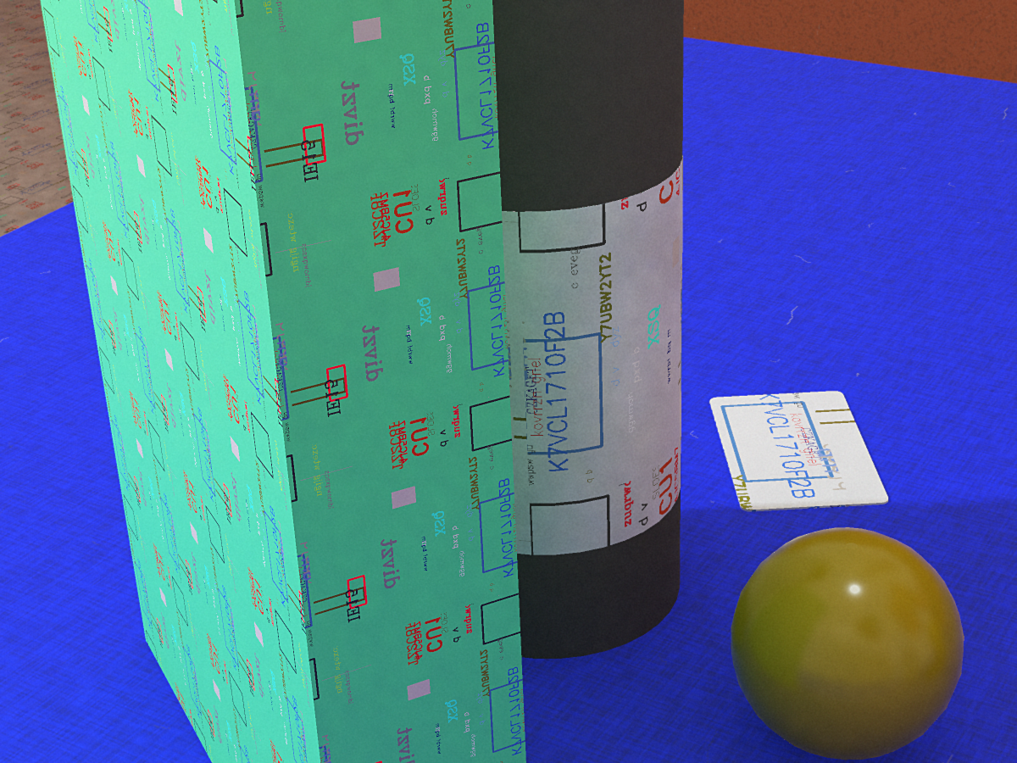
How far is the spot at (209, 705) located from the ball at (847, 643)? (in mm) No need to be exact. Number only.
=> 182
Camera-to-card at (796, 452) range? (in mm) No need to be exact. Number only.
=> 681
What's the depth to the ball at (847, 643)? (in mm) No need to be exact. Number only.
=> 487
